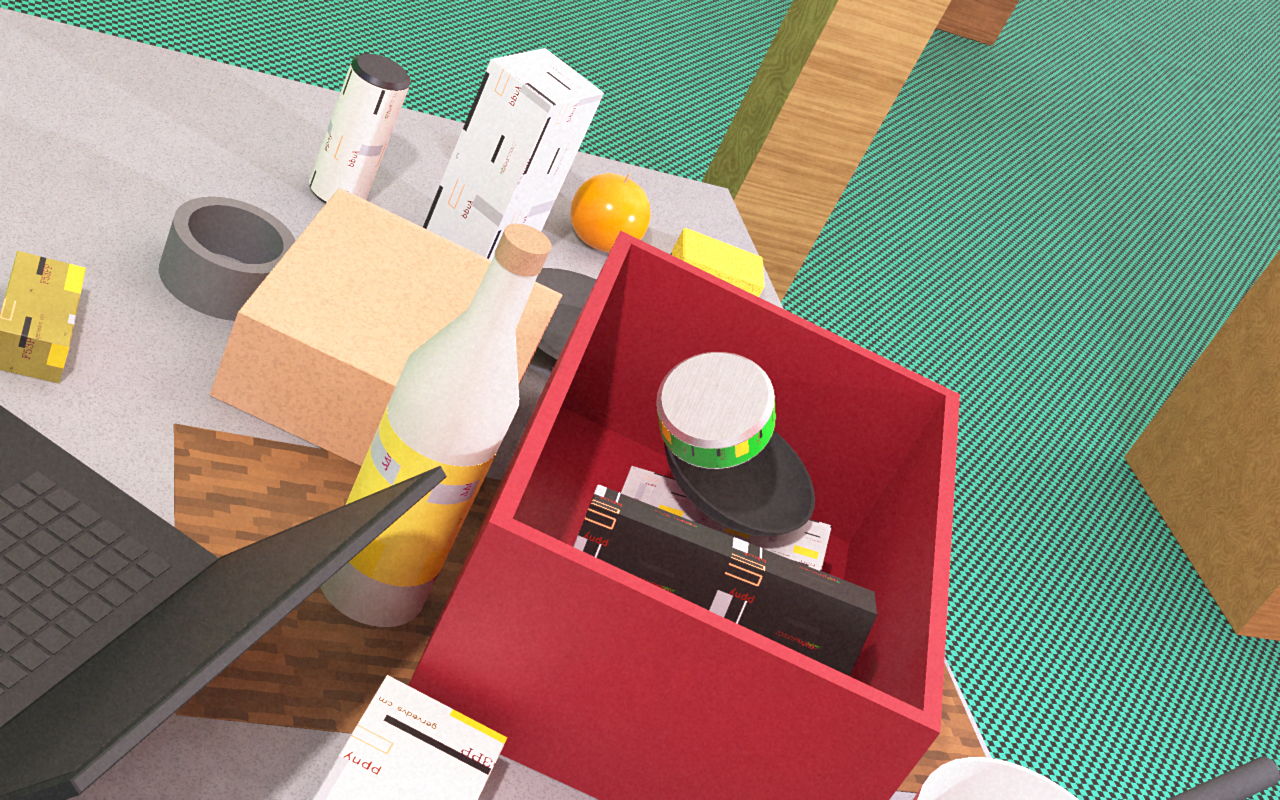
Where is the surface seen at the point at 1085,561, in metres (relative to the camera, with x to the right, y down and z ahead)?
(0.724, 0.262, 2.810)

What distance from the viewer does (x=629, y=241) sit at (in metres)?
1.350

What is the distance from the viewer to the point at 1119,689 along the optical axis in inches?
101.22

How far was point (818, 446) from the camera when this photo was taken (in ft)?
4.636

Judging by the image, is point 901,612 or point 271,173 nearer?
point 901,612

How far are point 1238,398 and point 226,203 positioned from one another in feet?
6.645

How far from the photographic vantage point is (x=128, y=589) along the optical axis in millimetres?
1083

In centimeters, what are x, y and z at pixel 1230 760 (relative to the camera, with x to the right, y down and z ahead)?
(87.0, 53.1, 254.7)

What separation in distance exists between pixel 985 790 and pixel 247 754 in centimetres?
49.6

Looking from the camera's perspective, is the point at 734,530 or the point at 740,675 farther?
the point at 734,530

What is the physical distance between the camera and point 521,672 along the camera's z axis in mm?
1079

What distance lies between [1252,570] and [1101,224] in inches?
52.80

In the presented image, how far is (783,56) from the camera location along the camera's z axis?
2.631 m

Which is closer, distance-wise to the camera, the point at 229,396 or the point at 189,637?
the point at 189,637

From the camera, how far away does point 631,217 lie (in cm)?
163.1

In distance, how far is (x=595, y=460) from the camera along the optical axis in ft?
4.597

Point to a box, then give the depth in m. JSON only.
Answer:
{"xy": [39, 316], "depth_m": 1.211}

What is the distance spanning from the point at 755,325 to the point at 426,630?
14.61 inches
